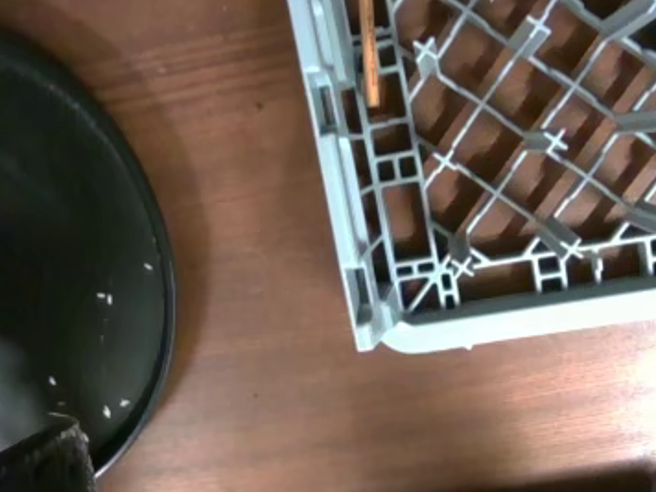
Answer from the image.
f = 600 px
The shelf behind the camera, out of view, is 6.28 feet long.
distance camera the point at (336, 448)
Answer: About 42.6 cm
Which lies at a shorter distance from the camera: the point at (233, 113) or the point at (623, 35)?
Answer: The point at (623, 35)
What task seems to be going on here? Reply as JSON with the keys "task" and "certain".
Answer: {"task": "possibly handling items around a dish or a plastic rack", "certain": false}
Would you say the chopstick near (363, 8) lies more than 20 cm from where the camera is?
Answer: Yes
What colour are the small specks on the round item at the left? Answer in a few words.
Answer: White
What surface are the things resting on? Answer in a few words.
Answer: A brown wooden surface
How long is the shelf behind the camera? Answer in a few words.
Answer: 6.28 feet
